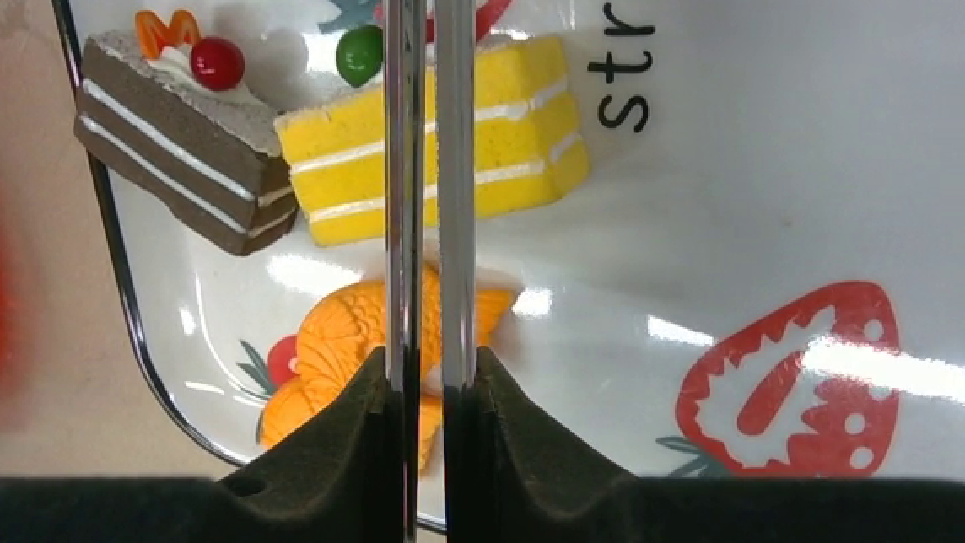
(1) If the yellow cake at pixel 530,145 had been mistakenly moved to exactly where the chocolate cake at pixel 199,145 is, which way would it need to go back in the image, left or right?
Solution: Right.
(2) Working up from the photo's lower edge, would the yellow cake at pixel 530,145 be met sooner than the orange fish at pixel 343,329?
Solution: No.
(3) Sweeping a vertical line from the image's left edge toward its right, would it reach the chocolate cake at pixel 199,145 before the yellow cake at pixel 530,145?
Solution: Yes.
